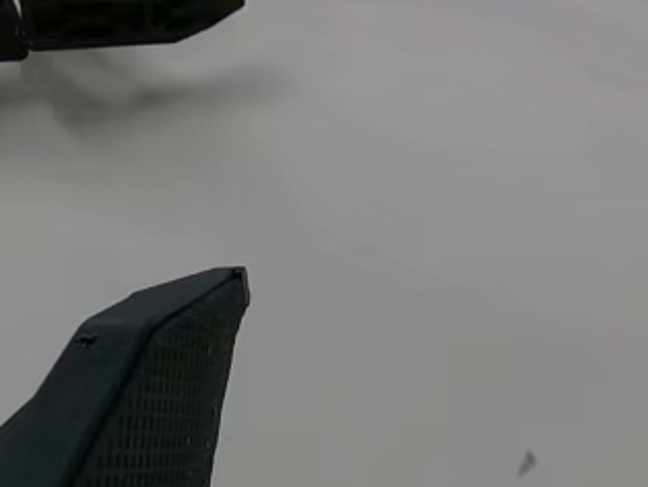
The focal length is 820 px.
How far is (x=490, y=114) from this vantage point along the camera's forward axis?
279 millimetres

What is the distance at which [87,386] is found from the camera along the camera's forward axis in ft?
0.236

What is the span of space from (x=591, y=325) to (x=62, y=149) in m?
0.179

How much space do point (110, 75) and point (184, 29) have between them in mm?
41

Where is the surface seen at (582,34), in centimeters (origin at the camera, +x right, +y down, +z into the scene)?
(10.7, -8.7, 32.5)

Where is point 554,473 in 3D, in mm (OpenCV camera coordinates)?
(48, 48, 166)

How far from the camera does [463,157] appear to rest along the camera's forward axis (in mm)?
260

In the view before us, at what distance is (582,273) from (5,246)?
16.1 centimetres

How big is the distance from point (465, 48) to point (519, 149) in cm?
7.7

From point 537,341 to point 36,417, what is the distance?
0.484 ft

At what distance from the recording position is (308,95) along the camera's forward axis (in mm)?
298

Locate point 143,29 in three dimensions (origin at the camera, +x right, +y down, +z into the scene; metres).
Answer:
(-0.061, -0.074, 0.291)

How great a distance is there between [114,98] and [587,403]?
0.672 ft

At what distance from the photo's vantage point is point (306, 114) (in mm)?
287

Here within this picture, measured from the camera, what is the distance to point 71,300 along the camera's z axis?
223 millimetres

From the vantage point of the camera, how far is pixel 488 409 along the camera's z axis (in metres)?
0.181

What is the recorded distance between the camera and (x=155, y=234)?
24.2 cm

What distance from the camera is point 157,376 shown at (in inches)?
3.05

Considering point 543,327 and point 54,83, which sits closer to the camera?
point 543,327
